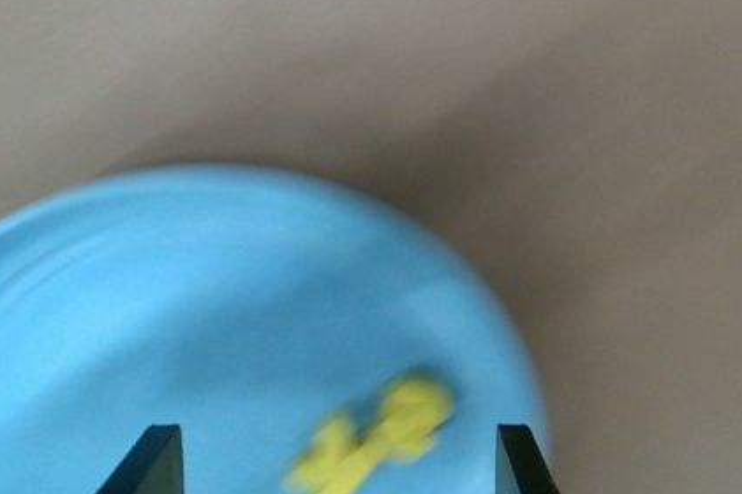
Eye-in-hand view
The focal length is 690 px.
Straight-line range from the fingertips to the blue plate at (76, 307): 87 mm.
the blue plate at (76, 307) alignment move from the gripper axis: 77 mm left; 27 mm up.
